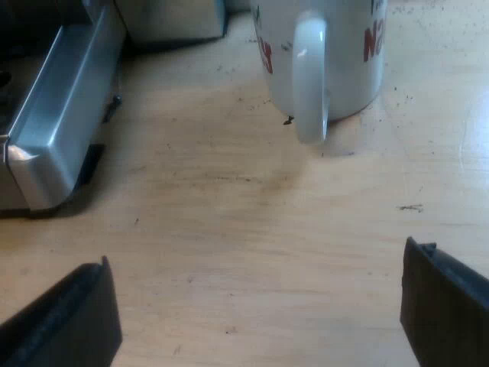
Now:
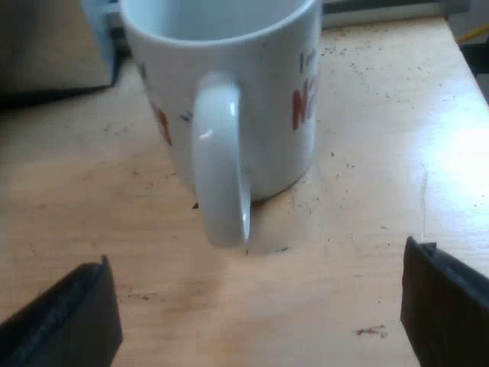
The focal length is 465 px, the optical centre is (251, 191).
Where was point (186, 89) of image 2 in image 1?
[289, 25]
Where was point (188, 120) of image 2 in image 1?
[287, 48]
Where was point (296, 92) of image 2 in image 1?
[368, 30]
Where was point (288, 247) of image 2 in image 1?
[354, 152]
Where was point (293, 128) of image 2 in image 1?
[364, 60]
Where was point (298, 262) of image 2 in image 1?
[361, 162]
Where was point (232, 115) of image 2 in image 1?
[321, 40]
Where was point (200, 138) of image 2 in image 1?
[298, 56]
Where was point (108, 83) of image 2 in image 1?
[220, 35]
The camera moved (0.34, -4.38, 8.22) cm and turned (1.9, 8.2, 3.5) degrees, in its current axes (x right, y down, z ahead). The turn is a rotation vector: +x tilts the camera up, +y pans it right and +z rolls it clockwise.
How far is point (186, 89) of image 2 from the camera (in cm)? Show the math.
Same point in image 1: (289, 25)
Lens distortion: small
Without the rotation = (289, 25) rotated by (-1.9, -8.2, -3.5) degrees = (213, 42)
Shift in y = 42 - 89 = -47 px
Pixels from centre = 42 - 191 = -149 px
Depth = (focal length · move down - pixels from centre · move ahead) / shift = (465 · (-4.38) - (-149) · 8.22) / (-47) = (-2036.7 - (-1224.78)) / (-47) = -811.92 / (-47) = 17.3 cm
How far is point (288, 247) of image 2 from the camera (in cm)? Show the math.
Same point in image 1: (354, 152)
Lens distortion: small
Without the rotation = (354, 152) rotated by (-1.9, -8.2, -3.5) degrees = (284, 164)
Shift in y = 164 - 247 = -83 px
Pixels from centre = 164 - 191 = -27 px
Depth = (focal length · move down - pixels from centre · move ahead) / shift = (465 · (-4.38) - (-27) · 8.22) / (-83) = (-2036.7 - (-221.94)) / (-83) = -1814.76 / (-83) = 21.9 cm
